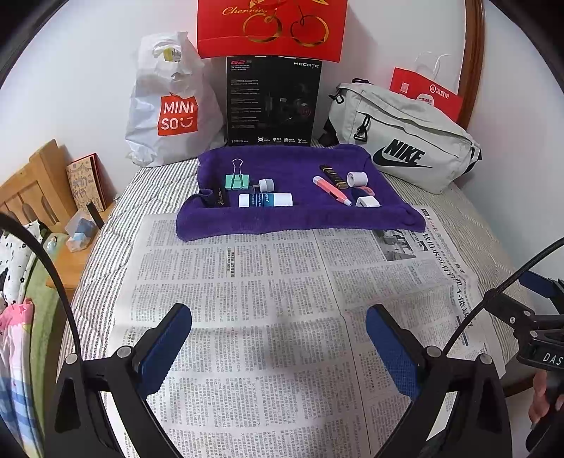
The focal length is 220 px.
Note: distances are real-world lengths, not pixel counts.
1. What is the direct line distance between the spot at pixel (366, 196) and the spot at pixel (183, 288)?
Close to 308 mm.
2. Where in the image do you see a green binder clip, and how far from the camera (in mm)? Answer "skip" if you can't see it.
(237, 180), 362 mm
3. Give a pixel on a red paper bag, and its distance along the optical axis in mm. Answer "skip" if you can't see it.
(427, 93), 379 mm
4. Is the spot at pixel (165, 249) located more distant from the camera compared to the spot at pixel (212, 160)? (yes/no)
No
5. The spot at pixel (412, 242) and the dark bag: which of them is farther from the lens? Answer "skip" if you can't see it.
skip
